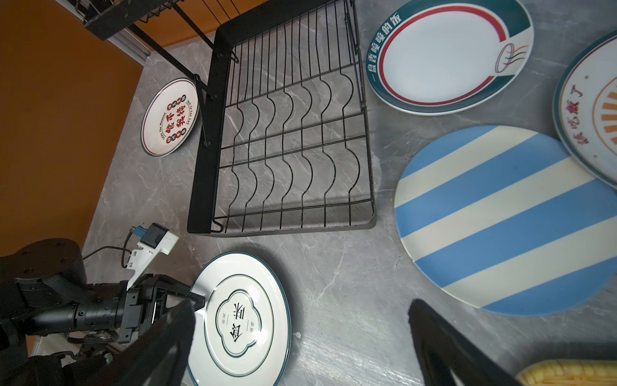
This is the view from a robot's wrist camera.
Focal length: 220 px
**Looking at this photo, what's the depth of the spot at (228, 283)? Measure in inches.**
roughly 14.7 in

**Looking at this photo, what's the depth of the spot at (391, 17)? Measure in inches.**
roughly 13.7 in

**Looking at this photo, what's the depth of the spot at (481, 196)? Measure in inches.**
roughly 10.3 in

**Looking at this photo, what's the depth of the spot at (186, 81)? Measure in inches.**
roughly 21.7 in

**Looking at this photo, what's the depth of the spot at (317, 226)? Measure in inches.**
roughly 13.2 in

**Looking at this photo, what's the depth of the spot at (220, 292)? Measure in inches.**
roughly 14.7 in

